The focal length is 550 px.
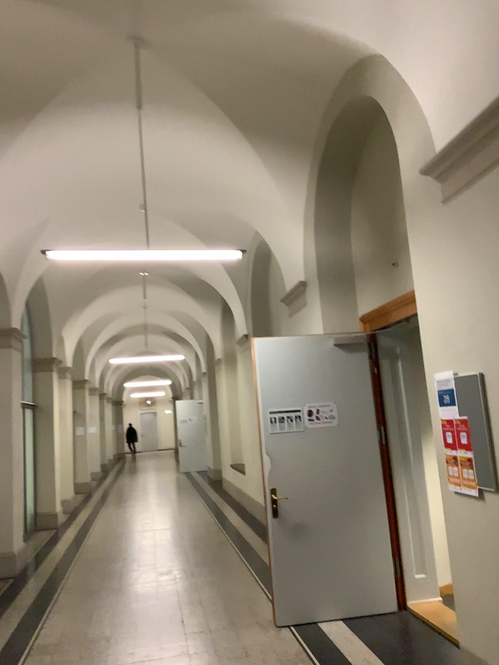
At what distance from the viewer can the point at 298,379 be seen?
4781 mm

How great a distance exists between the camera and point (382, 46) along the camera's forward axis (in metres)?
3.45

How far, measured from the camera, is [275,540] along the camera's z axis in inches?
178

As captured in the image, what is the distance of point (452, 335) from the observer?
3.05 m

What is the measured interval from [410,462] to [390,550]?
76 centimetres

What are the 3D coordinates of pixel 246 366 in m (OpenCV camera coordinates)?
(-0.01, 0.36, 4.88)

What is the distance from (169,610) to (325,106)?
4541 millimetres

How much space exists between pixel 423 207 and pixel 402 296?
3.26ft

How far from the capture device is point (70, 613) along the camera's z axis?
4699 mm

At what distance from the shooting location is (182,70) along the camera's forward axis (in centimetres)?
486

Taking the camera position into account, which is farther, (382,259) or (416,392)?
(416,392)

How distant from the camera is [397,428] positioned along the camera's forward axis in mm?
4871

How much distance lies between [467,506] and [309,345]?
213cm

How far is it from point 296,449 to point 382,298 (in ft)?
4.78

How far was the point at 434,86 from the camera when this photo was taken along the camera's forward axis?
9.90 feet

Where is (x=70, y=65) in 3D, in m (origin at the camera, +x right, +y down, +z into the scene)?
(-1.49, -2.18, 4.63)

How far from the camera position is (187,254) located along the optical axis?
4.33 m

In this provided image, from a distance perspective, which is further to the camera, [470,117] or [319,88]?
[319,88]

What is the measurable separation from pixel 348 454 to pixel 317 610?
1.26 meters

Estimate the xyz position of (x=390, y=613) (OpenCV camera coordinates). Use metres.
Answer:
(1.12, 2.28, 4.39)
